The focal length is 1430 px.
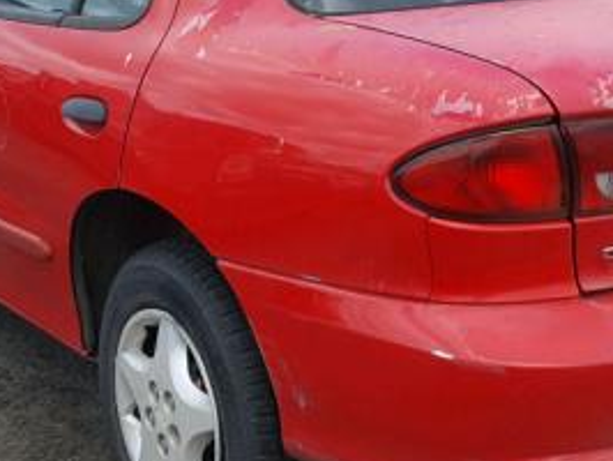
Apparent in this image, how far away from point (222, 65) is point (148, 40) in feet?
0.91

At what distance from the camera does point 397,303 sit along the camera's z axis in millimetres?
2241

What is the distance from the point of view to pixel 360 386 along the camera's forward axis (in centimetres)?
230

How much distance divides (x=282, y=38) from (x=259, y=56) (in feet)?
0.17

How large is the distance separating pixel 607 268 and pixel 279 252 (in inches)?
21.6

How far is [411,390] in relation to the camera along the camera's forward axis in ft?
7.28

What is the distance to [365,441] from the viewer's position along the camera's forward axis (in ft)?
7.66

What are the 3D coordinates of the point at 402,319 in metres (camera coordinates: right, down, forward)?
(0.15, 0.14, 2.22)

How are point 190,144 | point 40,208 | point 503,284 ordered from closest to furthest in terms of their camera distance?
point 503,284, point 190,144, point 40,208

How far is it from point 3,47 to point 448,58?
4.46 feet

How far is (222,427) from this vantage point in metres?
2.63

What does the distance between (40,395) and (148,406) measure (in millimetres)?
1014

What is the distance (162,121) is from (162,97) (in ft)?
0.15

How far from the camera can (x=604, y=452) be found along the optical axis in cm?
217

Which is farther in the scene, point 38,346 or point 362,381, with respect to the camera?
point 38,346

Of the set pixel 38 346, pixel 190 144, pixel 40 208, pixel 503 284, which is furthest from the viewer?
pixel 38 346

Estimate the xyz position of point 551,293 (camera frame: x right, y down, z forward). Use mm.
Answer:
(377, 97, 2190)

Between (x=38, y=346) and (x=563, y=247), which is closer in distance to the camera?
(x=563, y=247)

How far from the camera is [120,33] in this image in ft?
9.46

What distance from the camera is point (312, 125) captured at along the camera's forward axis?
235 cm

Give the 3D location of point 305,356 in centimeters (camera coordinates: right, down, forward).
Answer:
(0, 21, 238)

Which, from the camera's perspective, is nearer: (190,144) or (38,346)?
(190,144)

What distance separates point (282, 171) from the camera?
2.39 m
